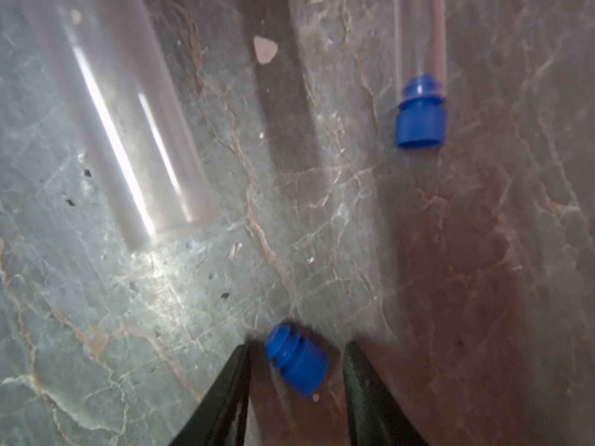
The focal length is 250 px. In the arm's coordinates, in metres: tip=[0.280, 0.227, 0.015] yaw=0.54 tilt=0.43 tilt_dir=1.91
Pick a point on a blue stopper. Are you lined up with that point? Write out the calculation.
Blue stopper: pixel (299, 358)
Going straight down, the gripper lands at: (295, 362)
Gap right in the image ≈ 0.000 m
Gap up in the image ≈ 0.006 m
Image right, in the arm's axes = (cos(yaw), sin(yaw)) = (cos(0.54), sin(0.54)) = (0.858, 0.514)
Image up, in the arm's axes = (-sin(yaw), cos(yaw)) = (-0.514, 0.858)
Move = gap right × image right + gap up × image up = 0.000 × (0.858, 0.514) + 0.006 × (-0.514, 0.858) = (-0.003, 0.005) m
New position = tip + move = (0.280, 0.227) + (-0.003, 0.005) = (0.277, 0.232) m
Length of the move = √((-0.003)² + 0.005²) = 0.006 m
Lined up (within 0.02 m)? 0.006 < 0.02, so yes
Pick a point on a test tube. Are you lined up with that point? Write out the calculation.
Test tube: pixel (420, 20)
Going straight down, the gripper lands at: (295, 362)
Gap right in the image ≈ 0.045 m
Gap up in the image ≈ 0.119 m
Image right, in the arm's axes = (cos(yaw), sin(yaw)) = (cos(0.54), sin(0.54)) = (0.858, 0.514)
Image up, in the arm's axes = (-sin(yaw), cos(yaw)) = (-0.514, 0.858)
Move = gap right × image right + gap up × image up = 0.045 × (0.858, 0.514) + 0.119 × (-0.514, 0.858) = (-0.023, 0.125) m
New position = tip + move = (0.280, 0.227) + (-0.023, 0.125) = (0.257, 0.352) m
Length of the move = √((-0.023)² + 0.125²) = 0.127 m
Lined up (within 0.02 m)? 0.127 ≥ 0.02, so no
